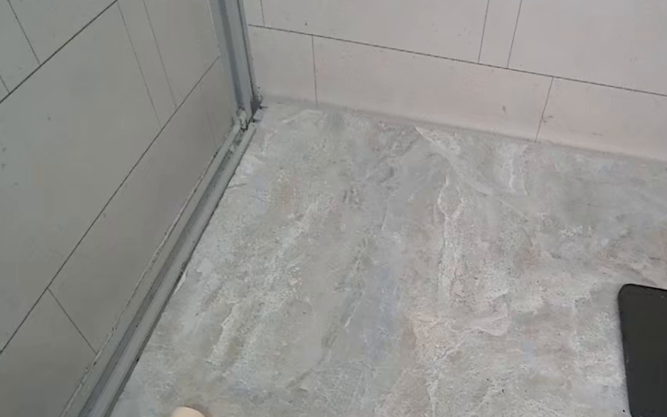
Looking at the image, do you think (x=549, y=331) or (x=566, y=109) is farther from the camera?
(x=566, y=109)

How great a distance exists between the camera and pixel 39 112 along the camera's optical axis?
1.489 ft

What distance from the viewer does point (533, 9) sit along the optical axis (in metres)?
0.613

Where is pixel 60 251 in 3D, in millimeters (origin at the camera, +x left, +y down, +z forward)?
(216, 38, 476)

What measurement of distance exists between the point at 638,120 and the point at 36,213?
65.9 cm

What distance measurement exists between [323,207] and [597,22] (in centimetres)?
37.7

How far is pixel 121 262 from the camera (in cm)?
55.4

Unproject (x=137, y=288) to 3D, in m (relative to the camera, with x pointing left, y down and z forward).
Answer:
(0.194, 0.081, 0.573)

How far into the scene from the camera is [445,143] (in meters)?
0.670

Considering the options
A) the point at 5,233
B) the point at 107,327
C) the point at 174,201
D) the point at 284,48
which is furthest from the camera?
the point at 284,48

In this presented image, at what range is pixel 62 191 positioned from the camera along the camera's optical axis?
0.477m

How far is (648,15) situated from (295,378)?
0.538 meters

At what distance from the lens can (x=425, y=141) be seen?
26.52 inches

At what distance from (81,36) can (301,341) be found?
0.288 m

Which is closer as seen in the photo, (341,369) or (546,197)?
(341,369)

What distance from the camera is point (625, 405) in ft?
1.299

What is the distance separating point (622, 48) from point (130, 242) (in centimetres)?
58.5

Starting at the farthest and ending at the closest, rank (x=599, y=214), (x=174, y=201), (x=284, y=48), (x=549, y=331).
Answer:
(x=284, y=48)
(x=174, y=201)
(x=599, y=214)
(x=549, y=331)

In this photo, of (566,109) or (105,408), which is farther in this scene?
(566,109)

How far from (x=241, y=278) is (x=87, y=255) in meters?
0.128

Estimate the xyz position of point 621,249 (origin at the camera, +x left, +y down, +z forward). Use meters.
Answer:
(-0.321, 0.041, 0.530)

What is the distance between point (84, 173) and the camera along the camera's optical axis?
0.502m

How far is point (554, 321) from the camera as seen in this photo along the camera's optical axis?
0.466 metres
